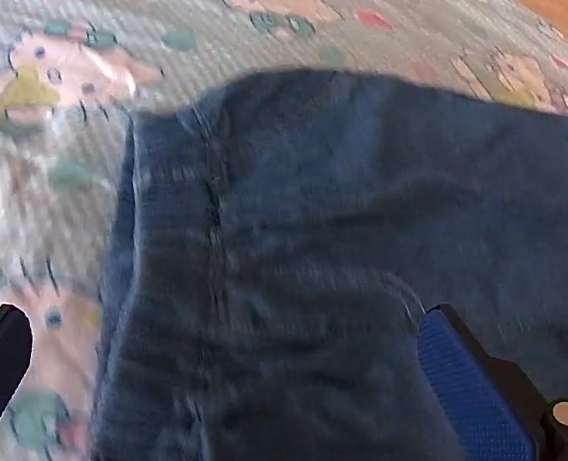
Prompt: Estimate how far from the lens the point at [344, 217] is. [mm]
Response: Its depth is about 225 millimeters.

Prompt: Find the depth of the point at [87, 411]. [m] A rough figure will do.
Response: Approximately 0.17 meters.

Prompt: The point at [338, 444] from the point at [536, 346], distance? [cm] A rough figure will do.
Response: I'd say 12 centimeters.

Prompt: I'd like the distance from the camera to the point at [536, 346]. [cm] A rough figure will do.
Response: That's 22 centimeters.

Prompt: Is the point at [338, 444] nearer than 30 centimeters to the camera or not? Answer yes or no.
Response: yes

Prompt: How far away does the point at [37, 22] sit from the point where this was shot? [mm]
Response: It's 264 millimeters away.

